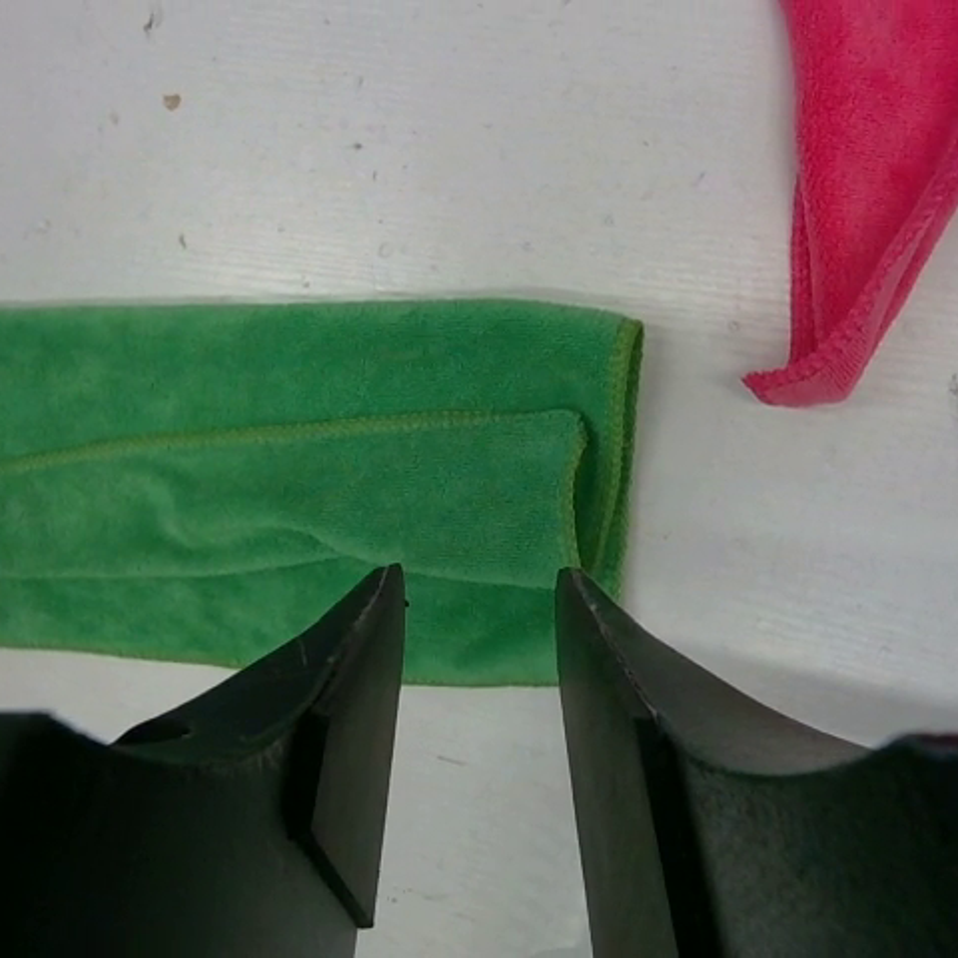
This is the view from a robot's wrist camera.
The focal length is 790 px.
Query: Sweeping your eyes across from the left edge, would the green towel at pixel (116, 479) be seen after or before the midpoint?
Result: before
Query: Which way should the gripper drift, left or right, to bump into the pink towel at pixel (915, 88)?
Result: right
